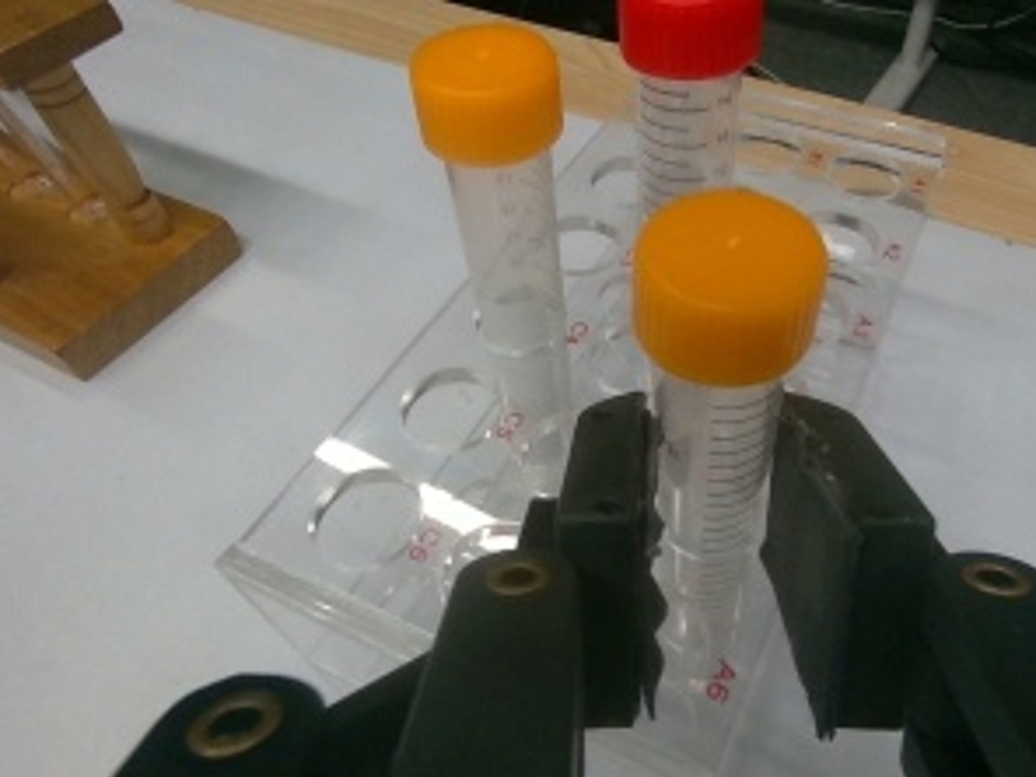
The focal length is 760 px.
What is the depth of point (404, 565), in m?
0.116
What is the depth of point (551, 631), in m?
0.062
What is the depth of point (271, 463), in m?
0.211
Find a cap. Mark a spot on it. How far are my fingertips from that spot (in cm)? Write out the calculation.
Where the fingertips would meet: pixel (695, 463), depth ~ 11.2 cm
Cap: pixel (733, 253), depth ~ 6.6 cm
Ahead = object depth - fingertip depth = 6.6 - 11.2 = -4.6 cm
Right of the fingertips ~ 0.0 cm
Down from the fingertips ~ -2.1 cm
Total distance = sqrt(ahead**2 + right**2 + down**2) = sqrt((-4.6)**2 + 0.0**2 + (-2.1)**2) = 5.1 cm
